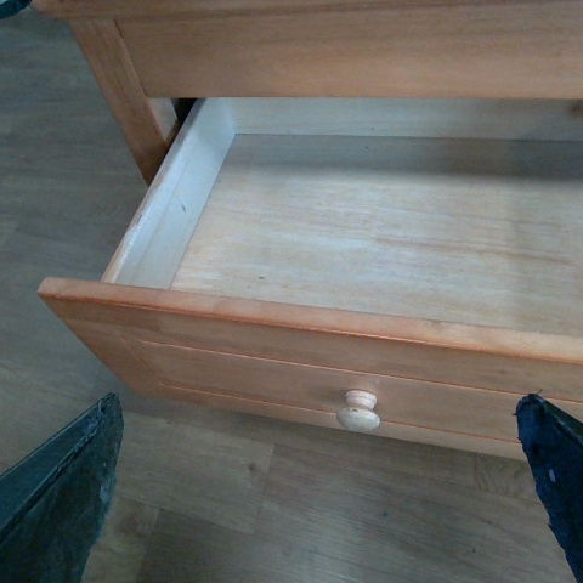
* **fingertip-to-drawer at (283, 366) distance:** 178 millimeters
